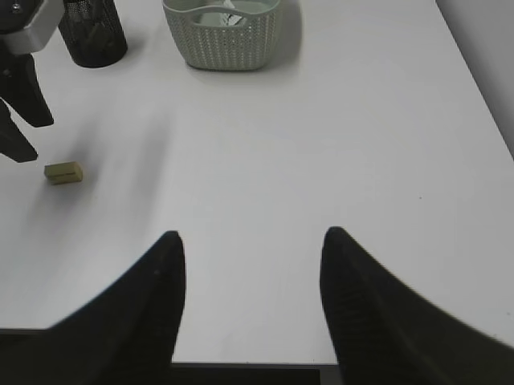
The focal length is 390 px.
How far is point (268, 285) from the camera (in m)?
0.343
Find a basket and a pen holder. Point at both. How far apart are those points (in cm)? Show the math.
Basket: pixel (221, 36), depth: about 47.5 cm
Pen holder: pixel (92, 33), depth: about 50.7 cm
Offset across the image: about 16.7 cm
Depth offset = 50.7 - 47.5 = 3.2 cm
Distance = sqrt(offset across the image^2 + depth offset^2) = sqrt(16.7^2 + 3.2^2) = 17.0 cm
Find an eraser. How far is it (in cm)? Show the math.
Pixel: (63, 172)
Opposite edges: (62, 163), (65, 183)
Apparent size = sqrt((65 - 62)^2 + (183 - 163)^2) = 20 px
Actual size: about 2.2 cm
Distance = focal length * actual size / apparent size = 390 * 2.2 / 20 = 42.9 cm
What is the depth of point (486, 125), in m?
0.453
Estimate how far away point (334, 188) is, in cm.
40.4
